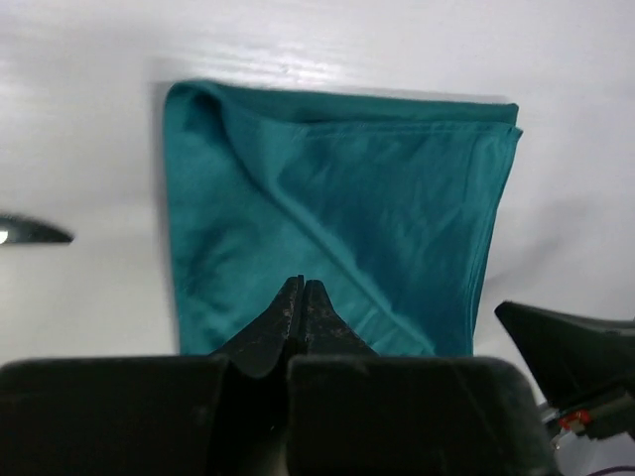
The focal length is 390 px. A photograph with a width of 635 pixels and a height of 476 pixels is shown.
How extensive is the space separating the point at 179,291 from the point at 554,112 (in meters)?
0.320

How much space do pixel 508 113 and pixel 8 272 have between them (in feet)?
1.032

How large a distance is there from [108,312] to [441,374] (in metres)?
0.198

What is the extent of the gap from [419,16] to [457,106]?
0.063 metres

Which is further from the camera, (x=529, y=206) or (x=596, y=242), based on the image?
(x=596, y=242)

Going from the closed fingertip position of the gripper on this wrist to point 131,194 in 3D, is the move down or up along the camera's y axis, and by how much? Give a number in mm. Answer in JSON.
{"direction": "up", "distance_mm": 39}

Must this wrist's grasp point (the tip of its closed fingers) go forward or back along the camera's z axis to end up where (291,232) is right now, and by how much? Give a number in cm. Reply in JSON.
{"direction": "forward", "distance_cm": 7.8}

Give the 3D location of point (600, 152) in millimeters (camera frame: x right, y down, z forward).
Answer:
(274, -89, 375)

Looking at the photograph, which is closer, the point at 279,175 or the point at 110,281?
the point at 110,281

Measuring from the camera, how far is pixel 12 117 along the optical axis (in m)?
0.147

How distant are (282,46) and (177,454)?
19.6 cm

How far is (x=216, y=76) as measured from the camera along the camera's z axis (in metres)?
0.179

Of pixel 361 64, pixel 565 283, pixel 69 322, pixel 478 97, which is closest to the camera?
pixel 69 322

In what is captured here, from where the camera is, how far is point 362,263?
0.866 feet

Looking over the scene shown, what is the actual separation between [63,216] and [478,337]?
0.354 meters

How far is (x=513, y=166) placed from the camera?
1.031 feet

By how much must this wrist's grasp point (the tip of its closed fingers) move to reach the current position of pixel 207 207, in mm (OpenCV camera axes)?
(-51, -34, 47)

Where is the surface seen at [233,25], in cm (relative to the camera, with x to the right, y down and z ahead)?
(-3.9, -9.9, 17.5)

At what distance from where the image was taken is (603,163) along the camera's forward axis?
1.266ft

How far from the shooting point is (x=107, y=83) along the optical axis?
6.24 inches

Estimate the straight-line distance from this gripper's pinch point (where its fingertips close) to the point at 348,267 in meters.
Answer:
0.111

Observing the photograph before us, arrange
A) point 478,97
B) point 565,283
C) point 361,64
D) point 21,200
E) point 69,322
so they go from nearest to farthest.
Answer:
1. point 21,200
2. point 69,322
3. point 361,64
4. point 478,97
5. point 565,283

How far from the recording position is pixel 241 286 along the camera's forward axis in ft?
0.732

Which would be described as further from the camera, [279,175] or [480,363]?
[279,175]

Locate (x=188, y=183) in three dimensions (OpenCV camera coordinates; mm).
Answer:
(-64, -29, 187)

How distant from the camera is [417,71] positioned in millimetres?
235

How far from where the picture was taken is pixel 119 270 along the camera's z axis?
0.187 meters
